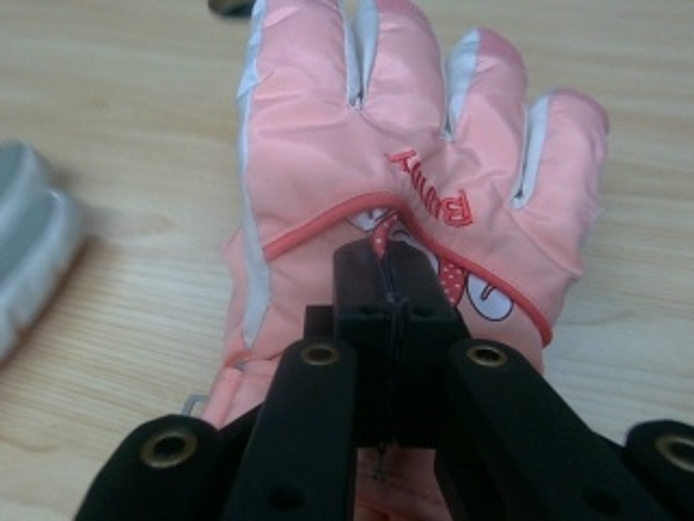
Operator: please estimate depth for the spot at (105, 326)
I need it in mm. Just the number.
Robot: 178
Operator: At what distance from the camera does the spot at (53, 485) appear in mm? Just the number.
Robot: 150
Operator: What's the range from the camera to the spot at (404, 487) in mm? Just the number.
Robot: 85
